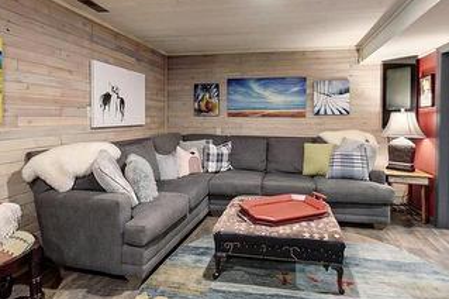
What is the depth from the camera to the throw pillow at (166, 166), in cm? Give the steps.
Edges: (167, 154), (167, 180)
True size across the view ≈ 32.1 cm
Size in the image = 180 − 154 = 26 px
Focal length ≈ 280 px
Depth = focal length × true size ÷ size in the image = 280 × 32.1 ÷ 26 = 345.7 cm
